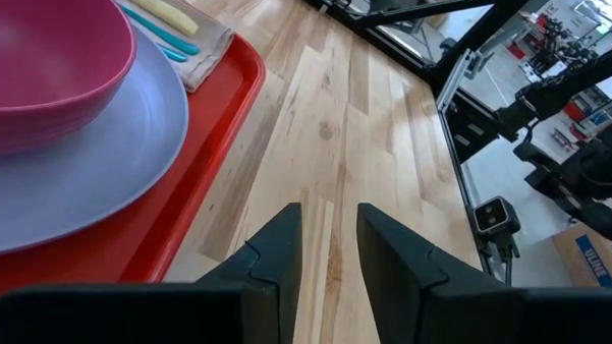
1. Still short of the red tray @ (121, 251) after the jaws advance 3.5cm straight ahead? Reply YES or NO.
YES
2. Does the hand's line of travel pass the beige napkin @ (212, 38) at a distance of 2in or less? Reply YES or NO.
NO
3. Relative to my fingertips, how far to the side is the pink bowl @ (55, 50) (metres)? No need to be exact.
It comes to 0.19m to the left.
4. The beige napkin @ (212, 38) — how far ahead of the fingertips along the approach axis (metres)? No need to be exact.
Around 0.31m forward.
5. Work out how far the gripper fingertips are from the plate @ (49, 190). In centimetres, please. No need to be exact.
20cm from the fingertips.
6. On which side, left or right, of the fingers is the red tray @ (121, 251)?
Confirmed: left.
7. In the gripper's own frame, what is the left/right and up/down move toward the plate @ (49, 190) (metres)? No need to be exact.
Aligning the claw with the plate @ (49, 190) in gripper coordinates takes 0.17m to the left and 0.03m down.
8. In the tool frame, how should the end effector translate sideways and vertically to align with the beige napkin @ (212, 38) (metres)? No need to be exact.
The gripper should go 0.12m to the left and 0.06m up.
